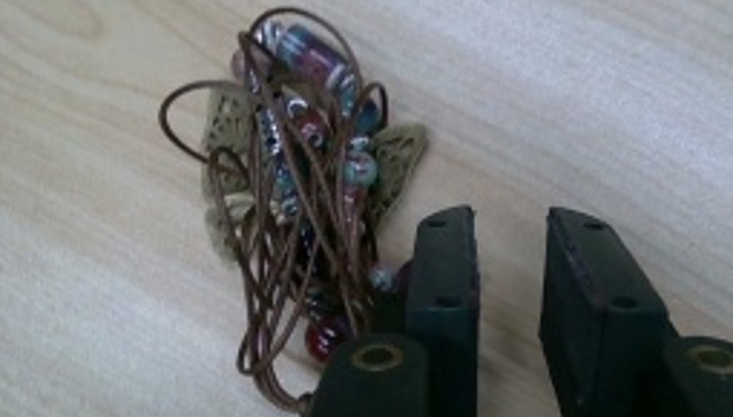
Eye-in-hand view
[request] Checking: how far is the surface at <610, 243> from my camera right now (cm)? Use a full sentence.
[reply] The surface at <610, 243> has a depth from the camera of 8.5cm.
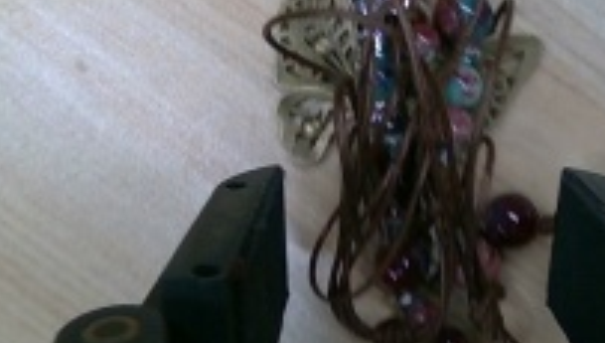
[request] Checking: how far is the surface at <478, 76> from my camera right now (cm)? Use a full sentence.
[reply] The surface at <478, 76> has a depth from the camera of 11.1cm.
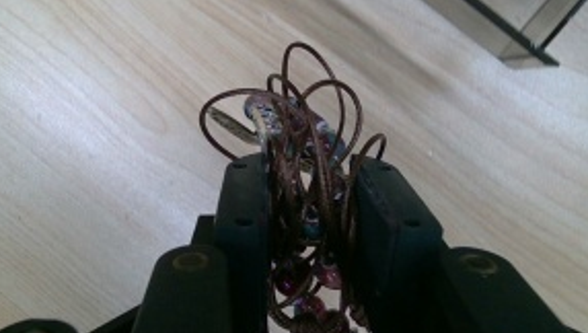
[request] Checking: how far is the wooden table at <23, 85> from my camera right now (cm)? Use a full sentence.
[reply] The wooden table at <23, 85> has a depth from the camera of 18.2cm.
